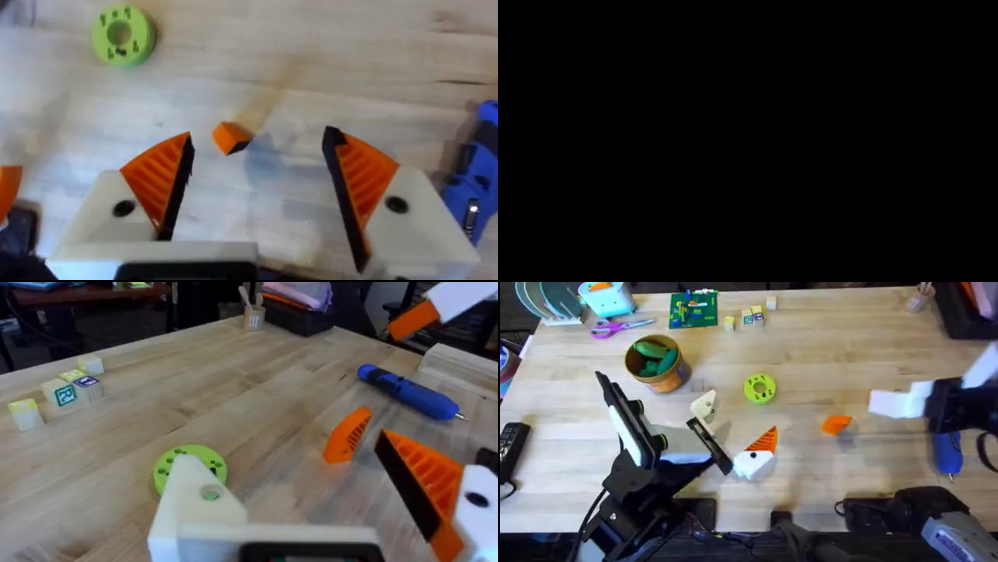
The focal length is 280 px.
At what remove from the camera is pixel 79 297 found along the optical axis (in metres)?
1.214

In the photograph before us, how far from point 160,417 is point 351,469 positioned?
11.65 inches

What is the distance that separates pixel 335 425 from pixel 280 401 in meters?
0.107

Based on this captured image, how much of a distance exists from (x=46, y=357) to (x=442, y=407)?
8.338 ft

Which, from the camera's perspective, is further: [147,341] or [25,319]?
[25,319]

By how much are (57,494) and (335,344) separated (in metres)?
0.725

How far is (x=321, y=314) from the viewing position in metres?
0.794

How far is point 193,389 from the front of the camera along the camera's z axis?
0.519m

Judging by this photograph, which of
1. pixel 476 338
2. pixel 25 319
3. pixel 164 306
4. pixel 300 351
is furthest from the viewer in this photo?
pixel 164 306

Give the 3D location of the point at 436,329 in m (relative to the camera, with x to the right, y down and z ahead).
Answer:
(1.034, -0.519, 1.545)

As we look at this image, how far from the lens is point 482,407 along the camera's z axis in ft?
1.981

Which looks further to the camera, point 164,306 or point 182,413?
point 164,306

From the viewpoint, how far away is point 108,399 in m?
0.462

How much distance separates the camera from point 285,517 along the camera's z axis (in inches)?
12.86

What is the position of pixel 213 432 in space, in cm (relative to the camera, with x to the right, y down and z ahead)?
(-5.0, 1.2, 43.0)

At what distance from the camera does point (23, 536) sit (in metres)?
0.274

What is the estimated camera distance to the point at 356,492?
369mm

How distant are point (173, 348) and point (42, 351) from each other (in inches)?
86.12

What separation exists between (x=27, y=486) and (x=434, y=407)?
63.4cm

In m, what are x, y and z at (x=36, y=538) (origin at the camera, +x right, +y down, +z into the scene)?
(-0.203, 0.110, 0.273)

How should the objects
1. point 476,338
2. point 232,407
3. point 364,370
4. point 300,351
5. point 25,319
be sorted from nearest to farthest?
point 232,407 → point 364,370 → point 300,351 → point 25,319 → point 476,338

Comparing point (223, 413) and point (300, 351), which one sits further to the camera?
point (300, 351)

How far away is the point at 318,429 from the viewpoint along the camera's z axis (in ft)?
1.538
